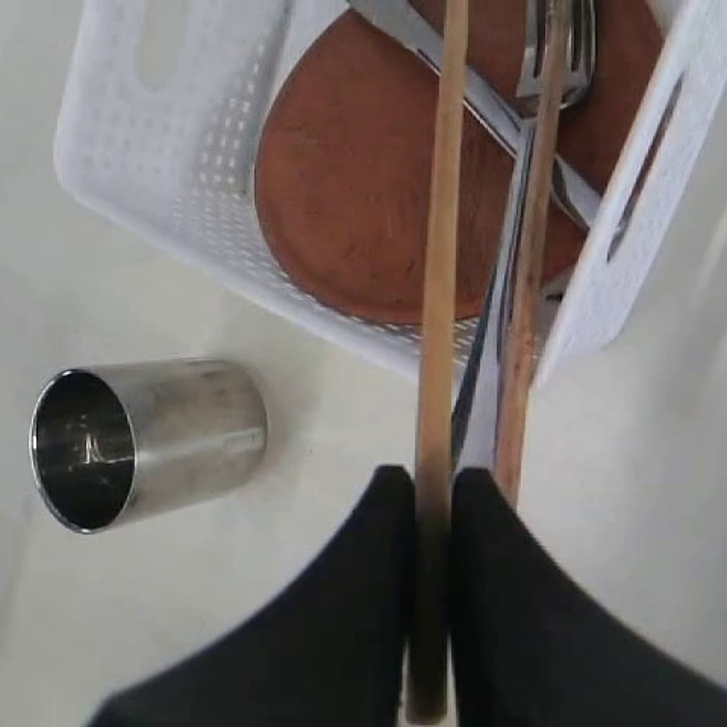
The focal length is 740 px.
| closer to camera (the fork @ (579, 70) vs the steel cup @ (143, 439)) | fork |
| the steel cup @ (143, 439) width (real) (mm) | 61 |
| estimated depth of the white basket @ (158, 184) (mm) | 315 |
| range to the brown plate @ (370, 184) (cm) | 26.7 |
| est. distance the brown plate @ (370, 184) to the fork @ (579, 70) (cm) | 8.0 |
